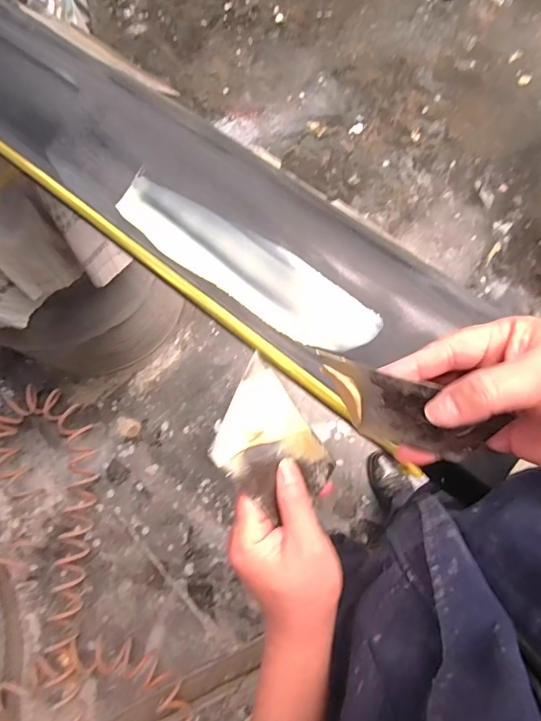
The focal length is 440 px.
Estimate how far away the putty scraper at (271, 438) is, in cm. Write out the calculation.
Edges: (237, 385), (319, 495)
Physical span ≈ 9.6 cm
Apparent span = √((319 - 237)² + (495 - 385)²) = 137 px
Depth = focal length · physical span / apparent span = 440 · 9.6 / 137 = 30.8 cm
